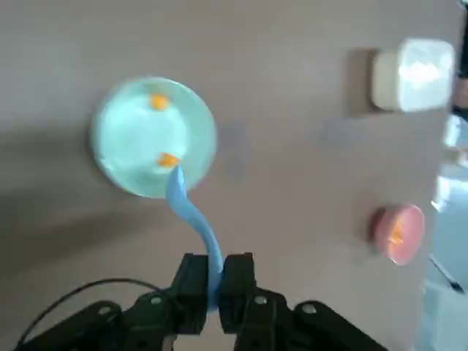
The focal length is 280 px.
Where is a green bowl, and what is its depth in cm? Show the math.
Pixel: (110, 142)
Edges: (91, 137), (216, 137)
Apparent size = 216 − 91 = 125 px
True size ≈ 12.9 cm
Distance from the camera = focal length × true size ÷ apparent size = 280 × 12.9 ÷ 125 = 28.9 cm
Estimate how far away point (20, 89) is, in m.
0.25
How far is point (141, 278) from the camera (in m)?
0.35
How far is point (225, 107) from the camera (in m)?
0.37
